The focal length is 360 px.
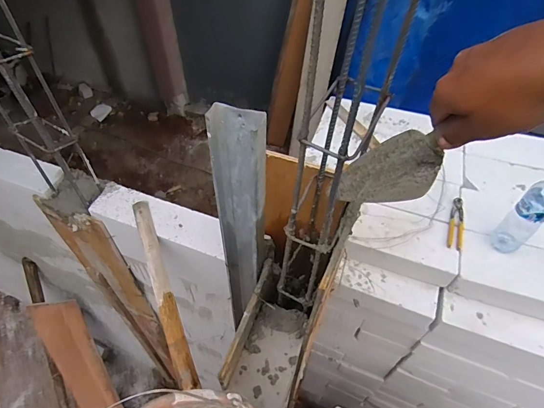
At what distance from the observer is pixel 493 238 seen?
124.7cm

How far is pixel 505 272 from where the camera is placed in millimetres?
1170

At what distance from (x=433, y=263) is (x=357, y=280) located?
240 mm

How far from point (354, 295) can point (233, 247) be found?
0.660 metres

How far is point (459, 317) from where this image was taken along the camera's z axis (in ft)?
3.885

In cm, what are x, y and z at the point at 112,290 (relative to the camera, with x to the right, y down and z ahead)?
(-59.4, 32.3, 128.3)

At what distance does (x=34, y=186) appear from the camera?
920 millimetres

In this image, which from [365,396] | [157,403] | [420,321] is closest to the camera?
[157,403]

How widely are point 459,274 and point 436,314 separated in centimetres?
14.7

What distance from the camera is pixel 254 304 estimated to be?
2.162 ft

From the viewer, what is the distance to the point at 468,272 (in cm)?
117.5

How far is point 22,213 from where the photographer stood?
1.066m

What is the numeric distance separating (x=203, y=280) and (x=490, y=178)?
3.724ft

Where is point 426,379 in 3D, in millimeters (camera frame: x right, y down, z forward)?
(607, 696, 1483)

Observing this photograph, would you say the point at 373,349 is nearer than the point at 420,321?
No

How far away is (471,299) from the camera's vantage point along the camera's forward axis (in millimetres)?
1201

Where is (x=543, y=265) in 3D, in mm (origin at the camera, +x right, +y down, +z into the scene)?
(822, 187, 1171)

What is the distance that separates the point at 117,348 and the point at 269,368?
194.4 centimetres

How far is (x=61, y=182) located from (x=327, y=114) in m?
1.099

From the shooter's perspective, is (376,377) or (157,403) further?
(376,377)

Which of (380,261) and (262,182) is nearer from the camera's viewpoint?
(262,182)

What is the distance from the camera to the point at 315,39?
35.7cm

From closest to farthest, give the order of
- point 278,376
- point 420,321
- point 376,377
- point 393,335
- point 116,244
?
1. point 278,376
2. point 116,244
3. point 420,321
4. point 393,335
5. point 376,377
